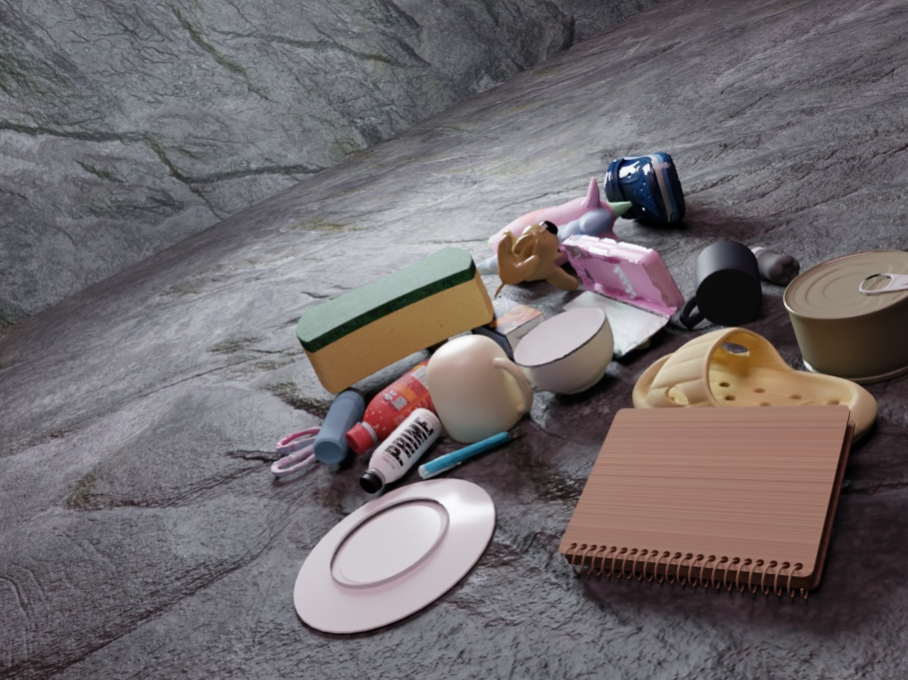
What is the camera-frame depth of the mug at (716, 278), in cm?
103.7
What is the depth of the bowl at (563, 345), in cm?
102.1
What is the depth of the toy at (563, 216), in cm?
134.8
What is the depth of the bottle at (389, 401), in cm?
107.6
